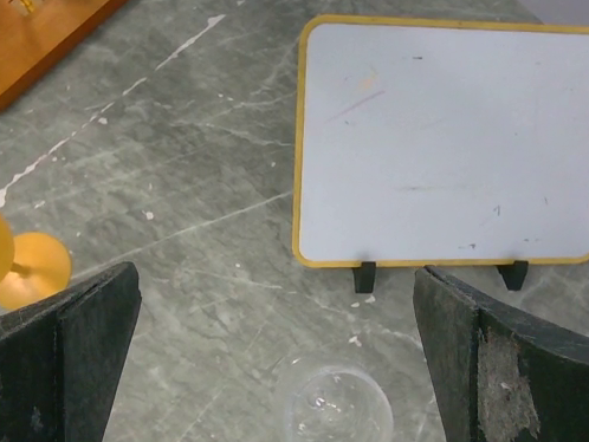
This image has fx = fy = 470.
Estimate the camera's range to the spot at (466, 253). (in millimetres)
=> 432 millimetres
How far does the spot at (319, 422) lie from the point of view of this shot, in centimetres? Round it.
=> 26 centimetres
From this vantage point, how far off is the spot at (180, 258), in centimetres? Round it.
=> 44 centimetres
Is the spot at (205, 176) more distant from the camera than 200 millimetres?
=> yep
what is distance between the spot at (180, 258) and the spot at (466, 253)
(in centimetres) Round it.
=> 27 centimetres
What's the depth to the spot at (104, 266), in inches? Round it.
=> 17 inches
